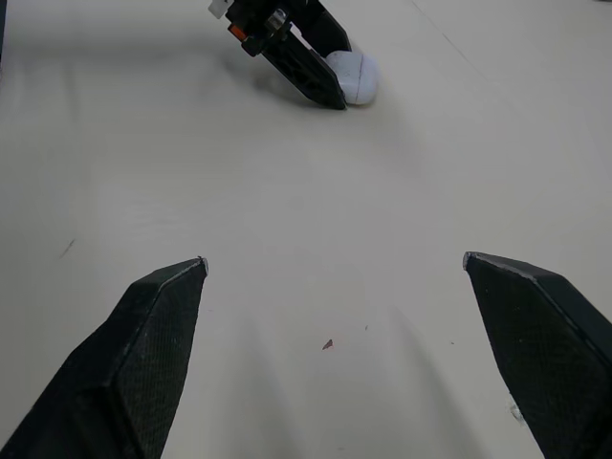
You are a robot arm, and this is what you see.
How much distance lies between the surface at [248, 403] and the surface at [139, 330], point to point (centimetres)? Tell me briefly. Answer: It's about 10.8 cm.
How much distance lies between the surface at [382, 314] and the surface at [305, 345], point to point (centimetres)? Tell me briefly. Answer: It's about 4.3 cm.
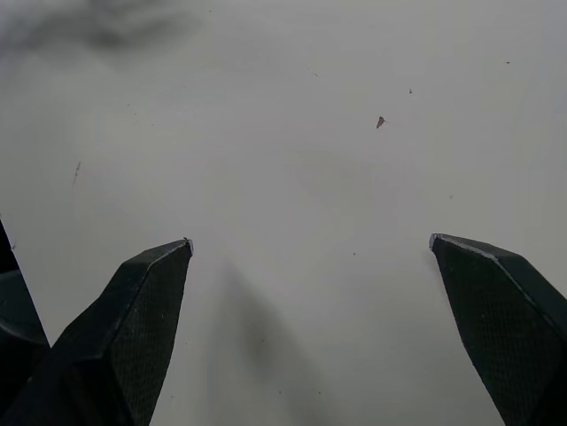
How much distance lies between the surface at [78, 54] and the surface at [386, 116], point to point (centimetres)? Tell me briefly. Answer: It's about 23.8 cm.
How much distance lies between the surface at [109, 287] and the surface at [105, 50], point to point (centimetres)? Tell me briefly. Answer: It's about 24.6 cm.
